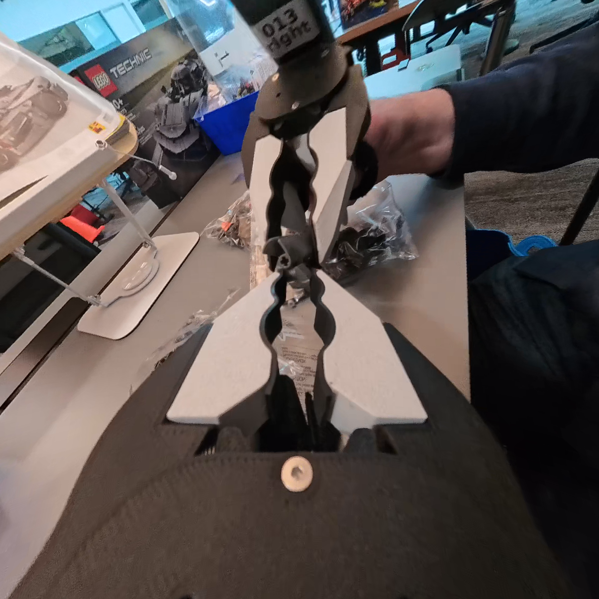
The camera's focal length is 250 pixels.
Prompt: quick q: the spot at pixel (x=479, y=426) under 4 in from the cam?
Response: yes

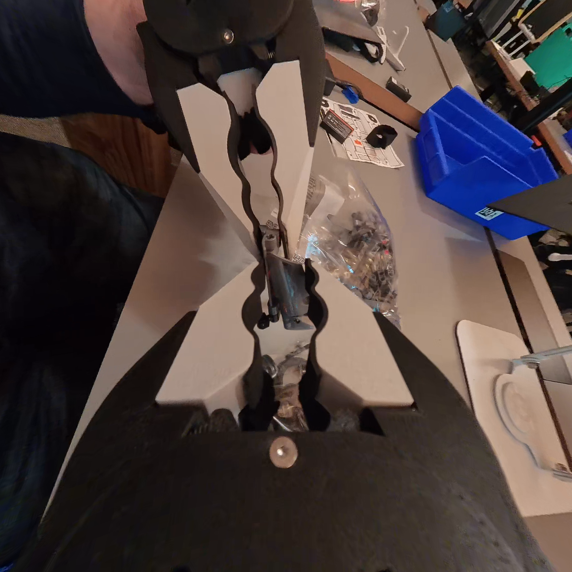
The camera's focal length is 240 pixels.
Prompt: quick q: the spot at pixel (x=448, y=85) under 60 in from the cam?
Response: yes

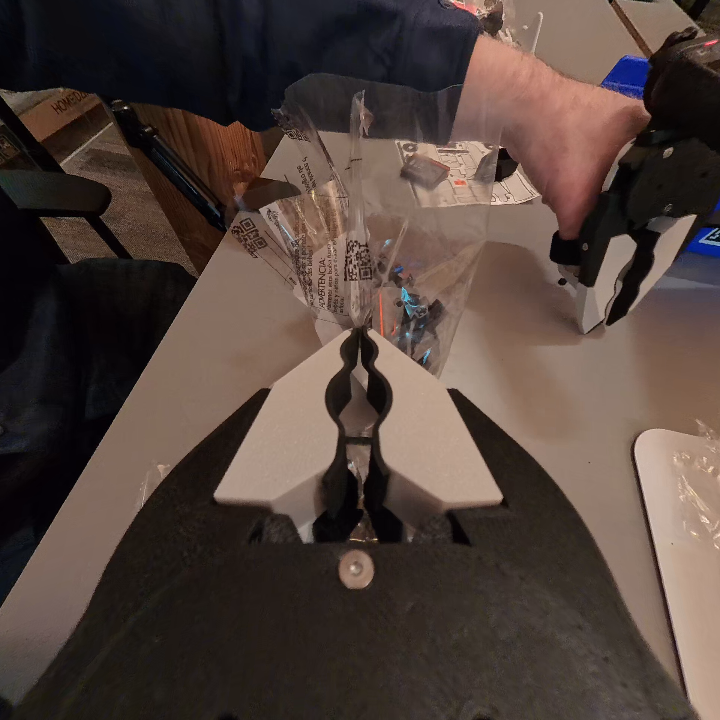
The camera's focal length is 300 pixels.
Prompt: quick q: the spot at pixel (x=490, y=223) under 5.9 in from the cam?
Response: no

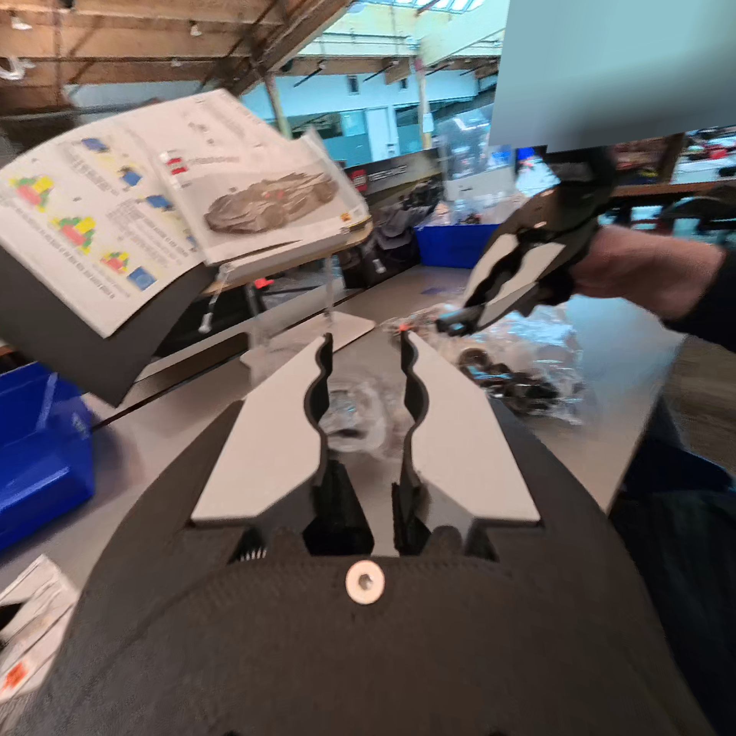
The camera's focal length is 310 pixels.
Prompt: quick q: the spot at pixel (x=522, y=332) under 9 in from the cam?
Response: no

